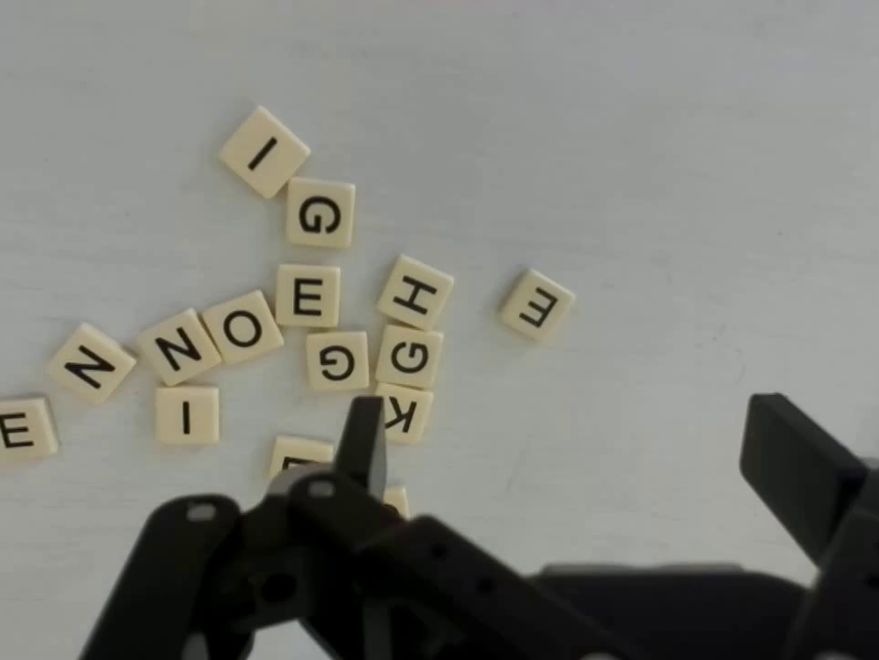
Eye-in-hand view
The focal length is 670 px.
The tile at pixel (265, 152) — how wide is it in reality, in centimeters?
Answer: 1.8 cm.
